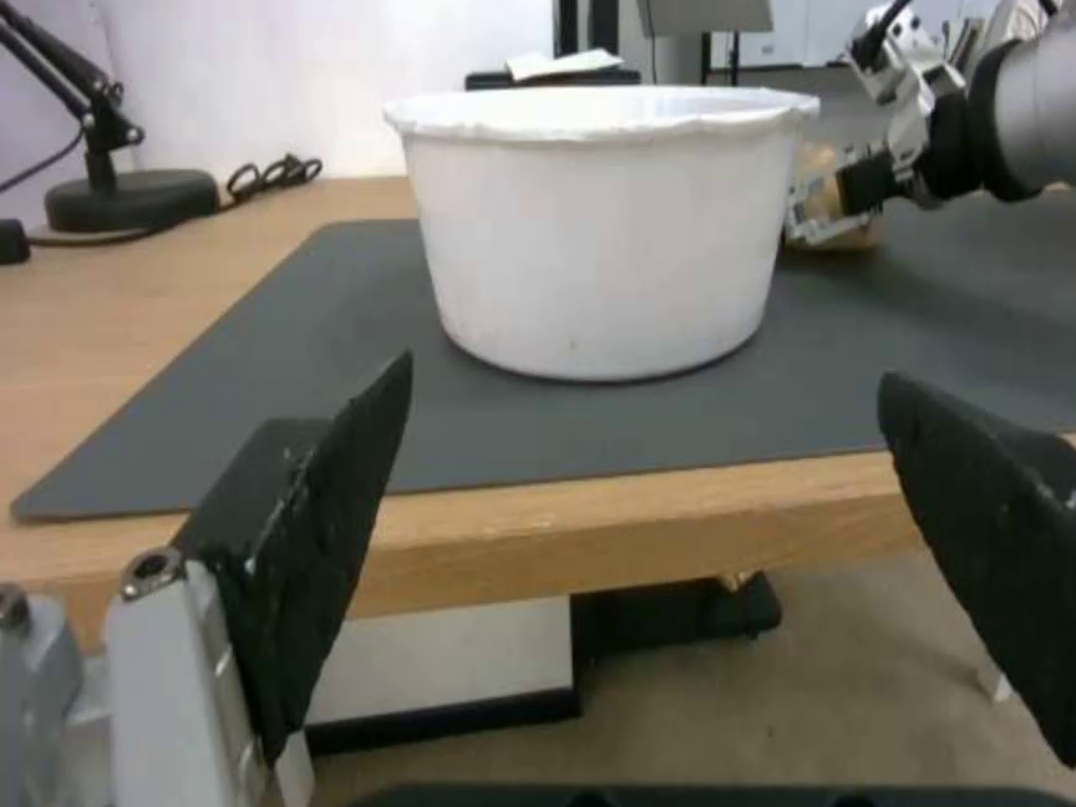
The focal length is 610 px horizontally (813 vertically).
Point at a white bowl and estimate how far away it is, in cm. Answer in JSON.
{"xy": [603, 222], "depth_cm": 26.4}
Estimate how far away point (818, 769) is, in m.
1.042
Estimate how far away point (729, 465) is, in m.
0.259
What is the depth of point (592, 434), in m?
0.276
